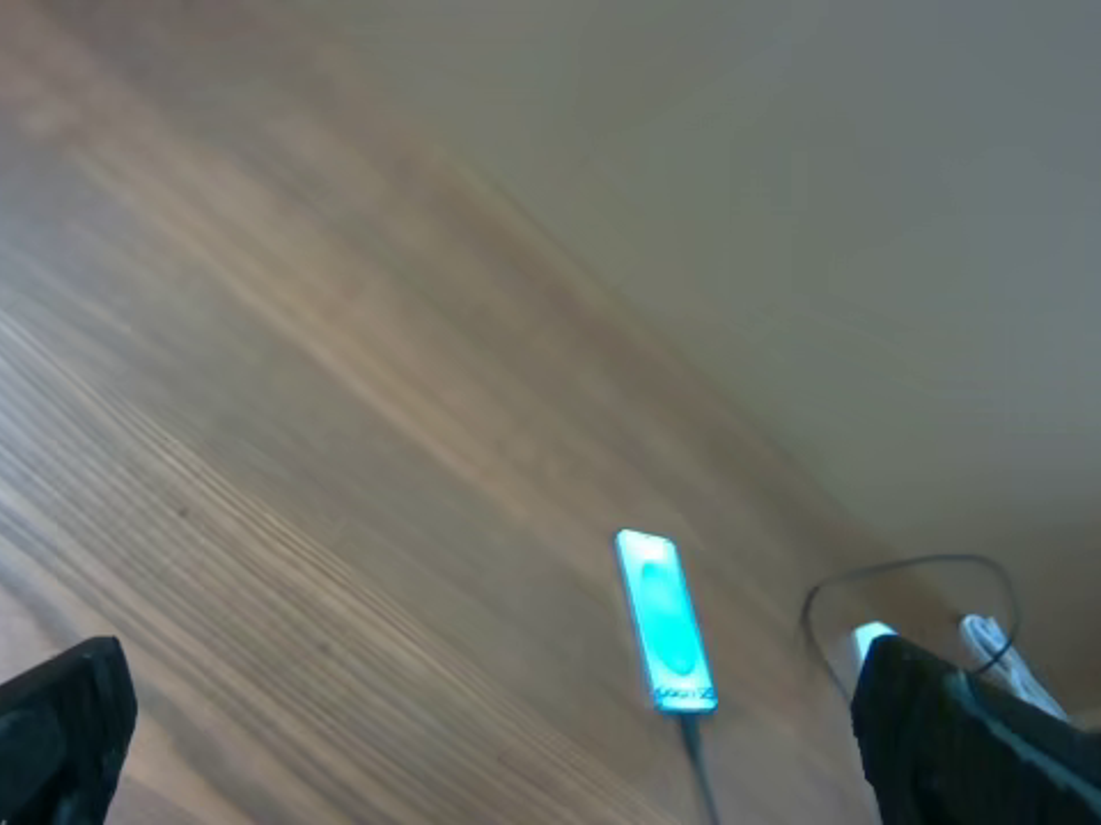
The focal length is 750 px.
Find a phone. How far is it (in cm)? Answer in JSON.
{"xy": [668, 631], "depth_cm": 58.7}
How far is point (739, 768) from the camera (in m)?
0.559
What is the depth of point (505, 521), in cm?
54.6
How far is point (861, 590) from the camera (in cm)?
85.0
